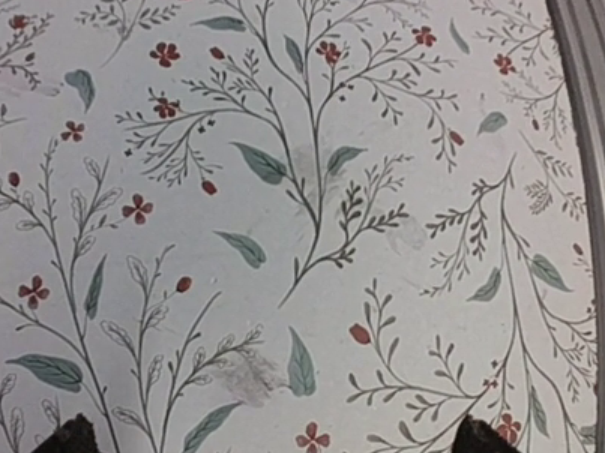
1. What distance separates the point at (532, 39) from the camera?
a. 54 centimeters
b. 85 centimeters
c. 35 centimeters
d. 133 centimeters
c
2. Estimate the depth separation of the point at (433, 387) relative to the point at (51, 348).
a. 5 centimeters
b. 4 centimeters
b
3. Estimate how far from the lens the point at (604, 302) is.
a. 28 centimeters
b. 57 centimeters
a
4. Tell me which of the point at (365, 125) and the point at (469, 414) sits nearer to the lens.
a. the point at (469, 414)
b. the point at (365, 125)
a
